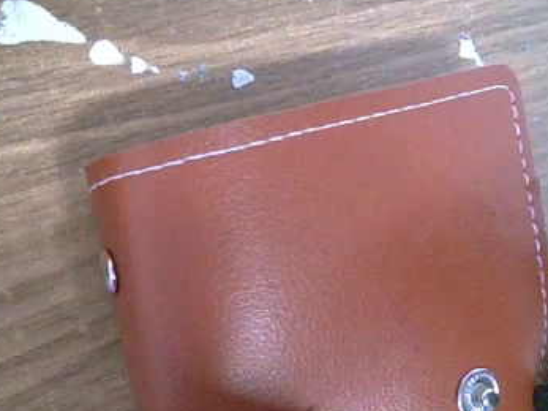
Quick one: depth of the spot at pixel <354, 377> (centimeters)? 9.3 cm from the camera.
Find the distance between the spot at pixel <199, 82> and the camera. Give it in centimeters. About 10.6 cm from the camera.
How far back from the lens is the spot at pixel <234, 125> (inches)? The camera is 3.5 in from the spot at pixel <234, 125>.
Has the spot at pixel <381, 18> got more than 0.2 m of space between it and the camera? no
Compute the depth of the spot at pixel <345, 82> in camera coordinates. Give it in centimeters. 11.8 cm from the camera.
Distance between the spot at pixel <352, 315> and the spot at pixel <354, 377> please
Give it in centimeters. roughly 0.9 cm
